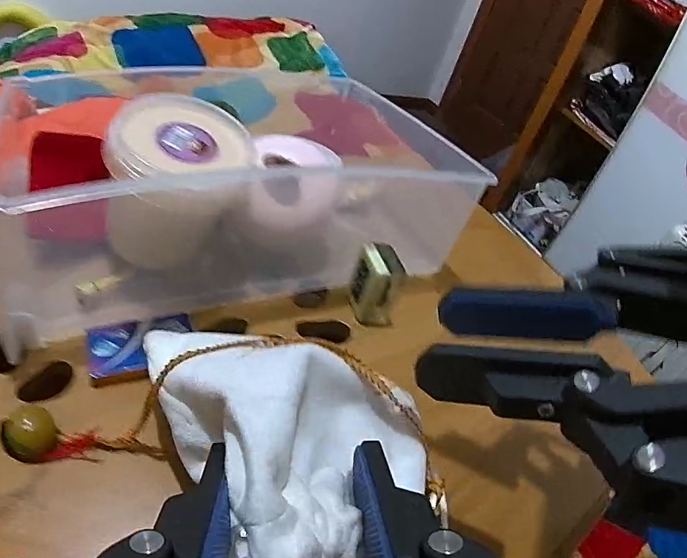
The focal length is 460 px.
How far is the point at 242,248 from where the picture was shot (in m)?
0.194

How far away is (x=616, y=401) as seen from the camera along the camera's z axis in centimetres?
9.2

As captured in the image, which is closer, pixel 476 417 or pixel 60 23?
pixel 476 417

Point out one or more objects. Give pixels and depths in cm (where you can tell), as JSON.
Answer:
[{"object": "white drawstring pouch", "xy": [299, 410], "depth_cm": 11.2}, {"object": "clear plastic box", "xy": [240, 181]}, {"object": "cream round tub", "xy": [172, 140], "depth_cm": 18.5}, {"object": "pink roll", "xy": [290, 174], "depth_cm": 17.8}]

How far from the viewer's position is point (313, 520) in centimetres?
9.6

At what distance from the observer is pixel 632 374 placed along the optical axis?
11.51 inches

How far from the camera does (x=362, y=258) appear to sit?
23.0 centimetres

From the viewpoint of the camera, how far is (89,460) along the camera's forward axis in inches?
5.37

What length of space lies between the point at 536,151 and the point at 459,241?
1.362 meters

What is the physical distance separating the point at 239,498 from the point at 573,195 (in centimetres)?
184.6

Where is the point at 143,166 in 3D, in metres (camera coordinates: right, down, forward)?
(-0.078, -0.047, 0.167)

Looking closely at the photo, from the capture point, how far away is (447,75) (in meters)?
2.414

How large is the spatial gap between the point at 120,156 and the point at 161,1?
1.672m

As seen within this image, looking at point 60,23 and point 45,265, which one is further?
point 60,23

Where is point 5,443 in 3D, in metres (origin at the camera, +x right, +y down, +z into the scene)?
(-0.127, 0.058, 0.128)

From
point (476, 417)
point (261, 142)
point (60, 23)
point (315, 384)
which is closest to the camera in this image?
point (315, 384)

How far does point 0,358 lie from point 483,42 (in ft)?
8.360

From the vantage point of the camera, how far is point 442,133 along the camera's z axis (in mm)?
2384
